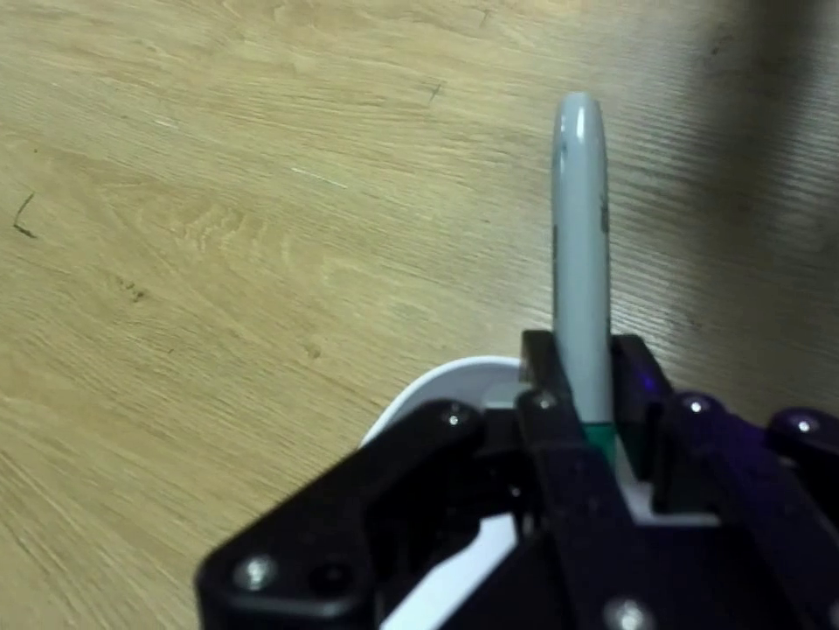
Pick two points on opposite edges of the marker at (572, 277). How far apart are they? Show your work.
Physical size ~ 1.4 cm
Edge pixels: (553, 278), (608, 276)
Size in the image = sqrt((608 - 553)**2 + (278 - 276)**2) = 55 px
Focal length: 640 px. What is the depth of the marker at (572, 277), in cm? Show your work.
Distance from the camera = focal length * physical size / size in the image = 640 * 1.4 / 55 = 16.3 cm
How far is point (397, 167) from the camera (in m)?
0.377
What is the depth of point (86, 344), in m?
0.373
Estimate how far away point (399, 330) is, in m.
0.333
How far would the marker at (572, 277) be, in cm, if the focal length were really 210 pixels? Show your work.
Distance from the camera = focal length * physical size / size in the image = 210 * 1.4 / 55 = 5.3 cm
